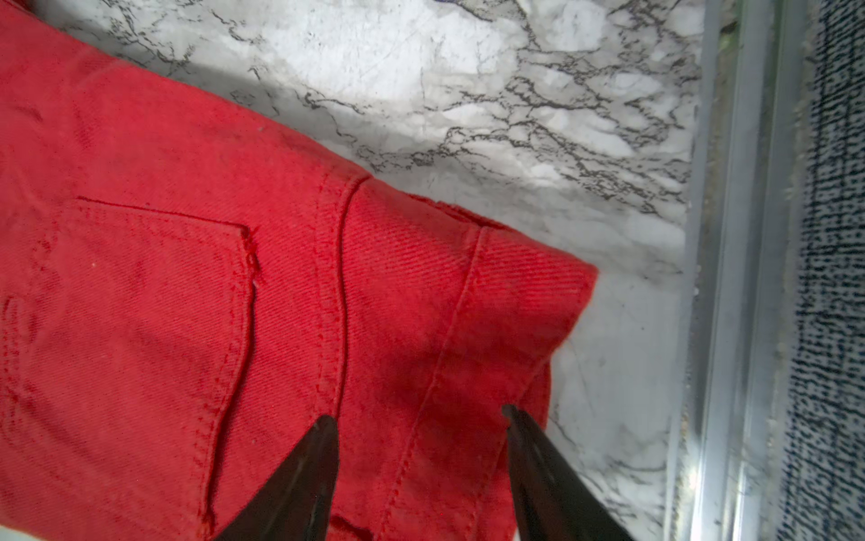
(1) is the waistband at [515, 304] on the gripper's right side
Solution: Yep.
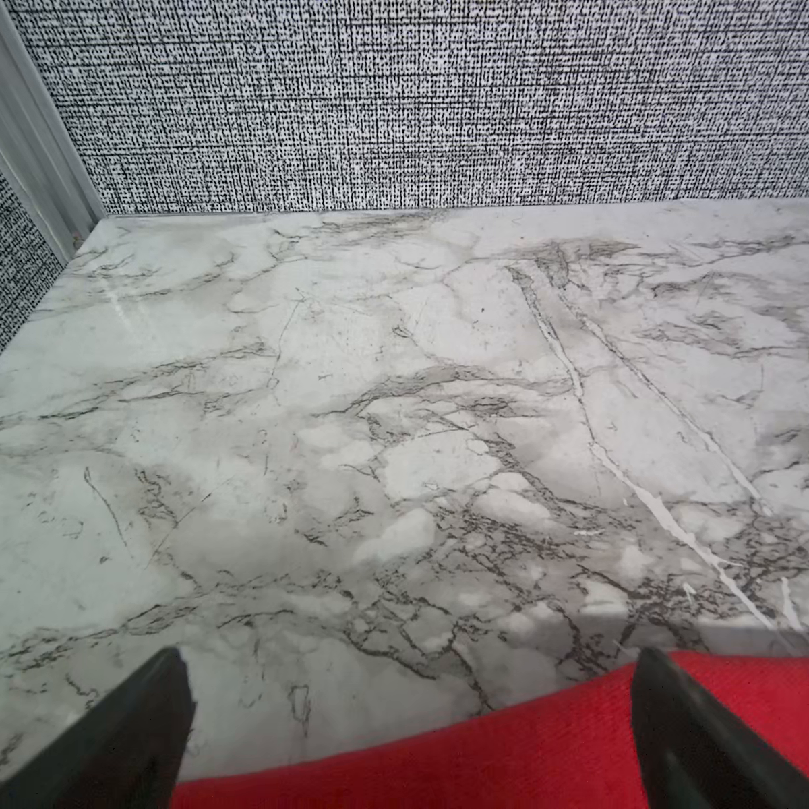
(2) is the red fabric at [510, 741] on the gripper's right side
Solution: Yep.
